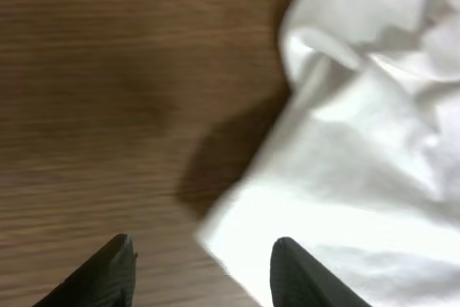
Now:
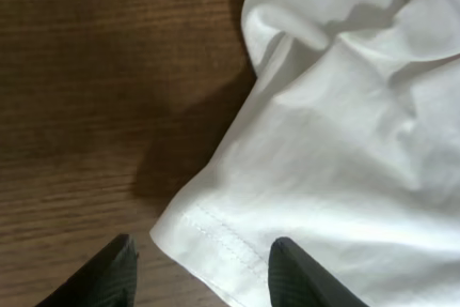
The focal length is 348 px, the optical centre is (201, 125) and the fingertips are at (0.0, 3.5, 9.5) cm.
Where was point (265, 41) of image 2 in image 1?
[302, 59]
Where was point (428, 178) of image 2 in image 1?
[450, 190]
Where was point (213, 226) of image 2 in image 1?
[252, 230]
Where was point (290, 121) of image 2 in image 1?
[325, 134]
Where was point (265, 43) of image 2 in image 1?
[302, 61]
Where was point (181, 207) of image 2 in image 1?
[221, 212]
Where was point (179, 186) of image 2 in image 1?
[220, 192]
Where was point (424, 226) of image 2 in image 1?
[447, 235]
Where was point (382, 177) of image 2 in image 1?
[408, 188]
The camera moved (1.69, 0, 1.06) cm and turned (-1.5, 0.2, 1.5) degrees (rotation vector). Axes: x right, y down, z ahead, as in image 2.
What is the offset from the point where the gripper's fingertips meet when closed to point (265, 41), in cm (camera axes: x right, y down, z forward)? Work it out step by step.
Match in image 1: (302, 59)
Lens distortion: small
With the camera's turn undone = (302, 59) rotated by (1.5, -0.2, -1.5) degrees = (299, 47)
Disparity in x = 299 - 265 = 34 px
Pixels from centre = 299 - 201 = 98 px
Depth = (focal length * move right - pixels from centre * move ahead) / disparity = (348 * 1.69 - 98 * 1.06) / 34 = (588.12 - 103.88) / 34 = 484.24 / 34 = 14.2 cm
Right of the camera = (x - centre x) * depth / focal length = (265 - 201) * 14.2 / 348 = 2.6 cm
Down from the camera = (y - centre y) * depth / focal length = (41 - 125) * 14.2 / 348 = -3.4 cm
From the fingertips = (right, down, depth) - fingertips = (2.6, -3.4, 14.2) - (0.0, 3.5, 9.5) = (2.6, -6.9, 4.7) cm
Between the fingers? no
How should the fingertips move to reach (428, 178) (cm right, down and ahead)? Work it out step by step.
Match in image 1: (450, 190)
Lens distortion: small
With the camera's turn undone = (450, 190) rotated by (1.5, -0.2, -1.5) degrees = (449, 174)
Disparity in x = 449 - 428 = 21 px
Pixels from centre = 449 - 201 = 248 px
Depth = (focal length * move right - pixels from centre * move ahead) / disparity = (348 * 1.69 - 248 * 1.06) / 21 = (588.12 - 262.88) / 21 = 325.24 / 21 = 15.5 cm
Right of the camera = (x - centre x) * depth / focal length = (428 - 201) * 15.5 / 348 = 10.1 cm
Down from the camera = (y - centre y) * depth / focal length = (178 - 125) * 15.5 / 348 = 2.4 cm
From the fingertips = (right, down, depth) - fingertips = (10.1, 2.4, 15.5) - (0.0, 3.5, 9.5) = (10.1, -1.1, 6.0) cm
Between the fingers? no
